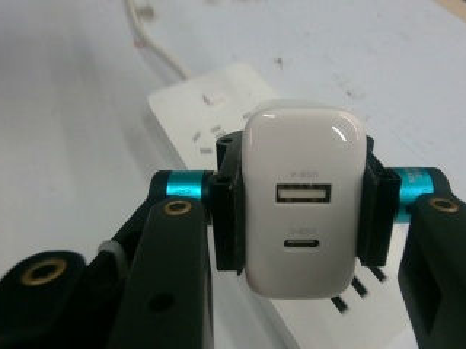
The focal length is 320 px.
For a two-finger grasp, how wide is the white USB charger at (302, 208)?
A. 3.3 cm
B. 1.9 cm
A.

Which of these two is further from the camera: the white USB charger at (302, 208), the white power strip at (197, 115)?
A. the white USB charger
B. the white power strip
B.

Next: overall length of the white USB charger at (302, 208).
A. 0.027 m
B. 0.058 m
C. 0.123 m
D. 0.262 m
B.

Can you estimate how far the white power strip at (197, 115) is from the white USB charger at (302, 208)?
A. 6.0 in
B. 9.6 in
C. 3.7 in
A.

